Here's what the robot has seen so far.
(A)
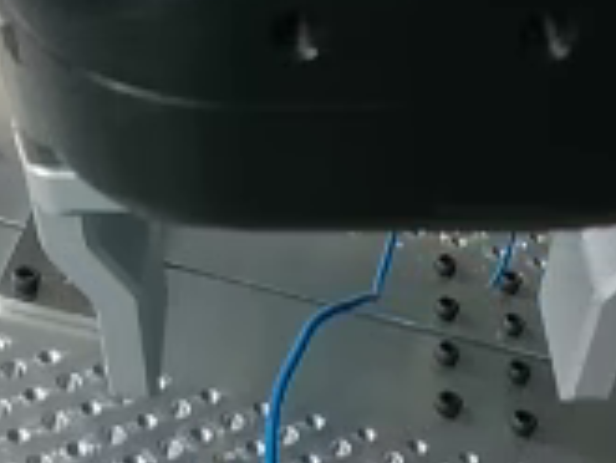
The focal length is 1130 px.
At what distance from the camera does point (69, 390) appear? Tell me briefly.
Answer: Somewhere near 40 cm.
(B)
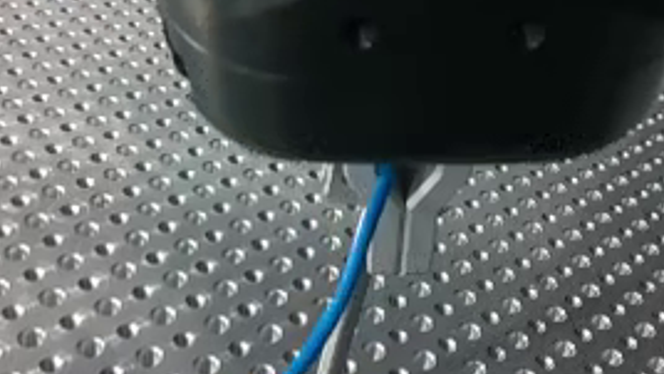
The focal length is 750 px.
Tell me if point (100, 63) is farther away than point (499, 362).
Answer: yes
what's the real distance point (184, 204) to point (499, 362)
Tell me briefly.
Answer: approx 15 cm
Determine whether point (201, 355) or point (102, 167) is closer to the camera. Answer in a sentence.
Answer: Point (201, 355) is in front.
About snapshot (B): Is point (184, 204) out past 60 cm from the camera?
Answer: no
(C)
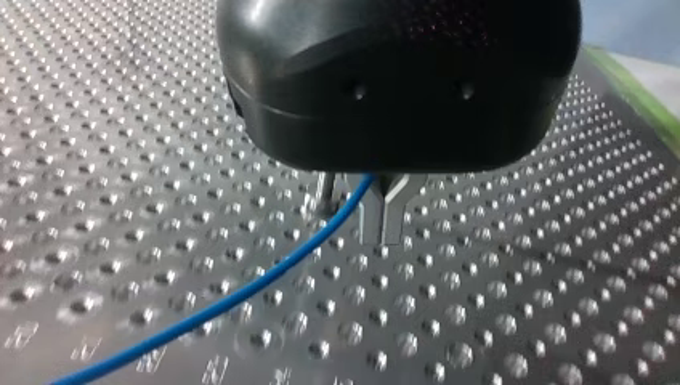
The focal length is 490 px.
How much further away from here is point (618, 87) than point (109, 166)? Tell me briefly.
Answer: 28 cm, approximately.
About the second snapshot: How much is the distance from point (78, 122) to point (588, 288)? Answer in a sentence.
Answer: I'd say 25 cm.
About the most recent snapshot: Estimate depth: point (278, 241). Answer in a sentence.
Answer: Point (278, 241) sits about 21 cm away.
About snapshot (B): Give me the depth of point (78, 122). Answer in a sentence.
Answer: Its depth is about 37 cm.
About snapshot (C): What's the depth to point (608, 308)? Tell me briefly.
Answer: Maybe 21 cm.
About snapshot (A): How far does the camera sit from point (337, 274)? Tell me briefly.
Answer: 49 cm.
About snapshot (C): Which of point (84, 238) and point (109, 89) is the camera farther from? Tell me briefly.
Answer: point (109, 89)
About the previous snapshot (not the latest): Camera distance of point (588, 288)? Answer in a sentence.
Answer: I'd say 34 cm.
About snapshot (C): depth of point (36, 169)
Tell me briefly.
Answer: Estimated at 22 cm.
